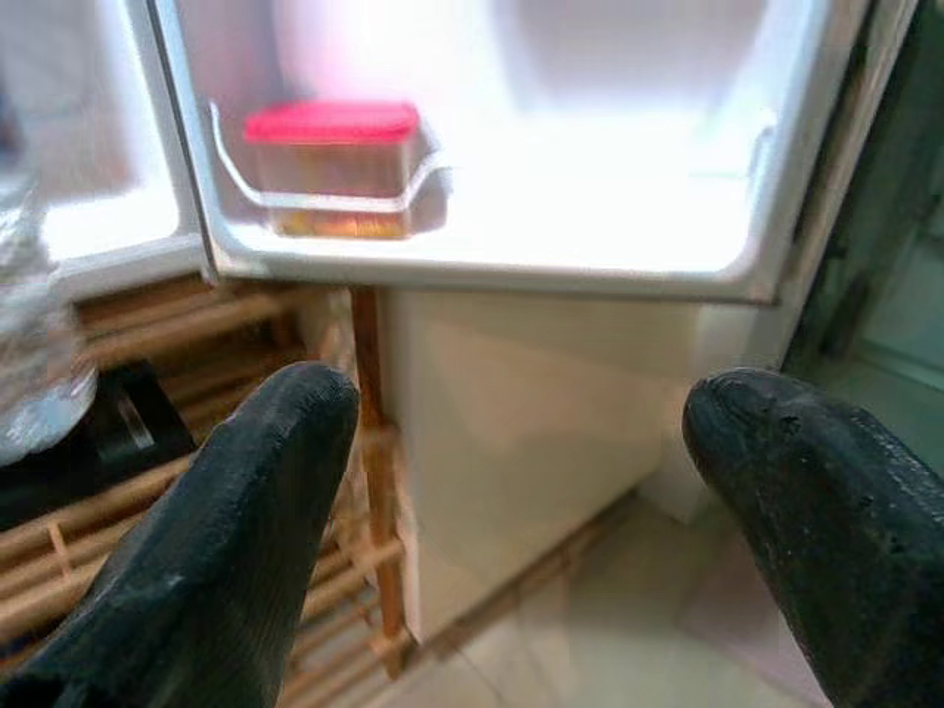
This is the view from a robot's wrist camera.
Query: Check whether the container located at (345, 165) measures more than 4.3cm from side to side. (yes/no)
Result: Yes
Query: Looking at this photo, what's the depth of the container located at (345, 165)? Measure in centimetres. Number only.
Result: 34.7
